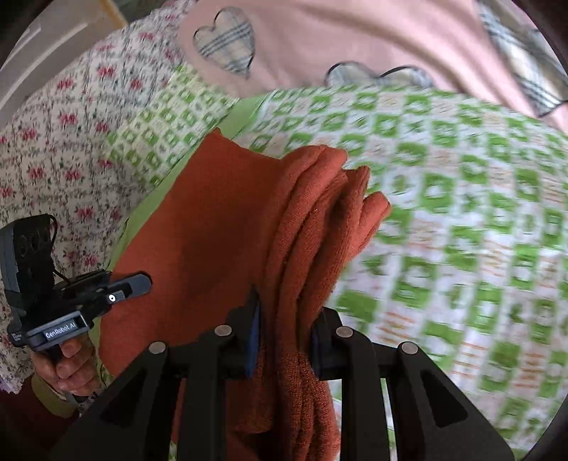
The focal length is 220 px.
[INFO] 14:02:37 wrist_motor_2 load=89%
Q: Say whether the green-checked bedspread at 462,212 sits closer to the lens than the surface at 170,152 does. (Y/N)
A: Y
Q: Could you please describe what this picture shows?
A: Black gripper fingers reach toward a bunched-up rust-coloured cloth on a bed with a green and white checked cover, with a hand and a black device at the left.
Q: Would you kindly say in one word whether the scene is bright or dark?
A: Bright
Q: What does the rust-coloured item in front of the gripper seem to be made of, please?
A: Soft fabric
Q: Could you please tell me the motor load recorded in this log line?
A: 89%
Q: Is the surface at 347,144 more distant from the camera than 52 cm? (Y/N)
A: N
